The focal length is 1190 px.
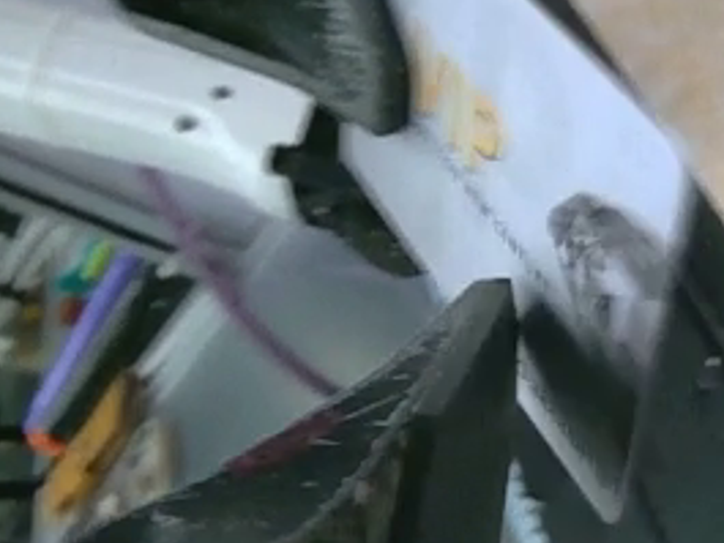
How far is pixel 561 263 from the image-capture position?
135 millimetres

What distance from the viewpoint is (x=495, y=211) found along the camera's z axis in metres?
0.149

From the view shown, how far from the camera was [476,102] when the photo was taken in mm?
149

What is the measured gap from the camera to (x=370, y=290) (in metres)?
0.755

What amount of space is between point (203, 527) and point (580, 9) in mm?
628

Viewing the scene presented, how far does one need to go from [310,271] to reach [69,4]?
0.326 m

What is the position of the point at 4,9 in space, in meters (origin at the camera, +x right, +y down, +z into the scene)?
(-0.145, -0.112, 0.540)

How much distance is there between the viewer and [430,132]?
0.164 meters

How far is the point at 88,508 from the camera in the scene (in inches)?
37.73

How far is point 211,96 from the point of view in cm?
52.4

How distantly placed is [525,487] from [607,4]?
0.892 ft

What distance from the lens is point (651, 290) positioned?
11.8 cm

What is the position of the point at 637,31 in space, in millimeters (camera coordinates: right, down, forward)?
(145, -127, 612)

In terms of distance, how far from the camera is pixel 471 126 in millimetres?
152

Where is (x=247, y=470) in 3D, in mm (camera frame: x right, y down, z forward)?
(-8, 14, 94)
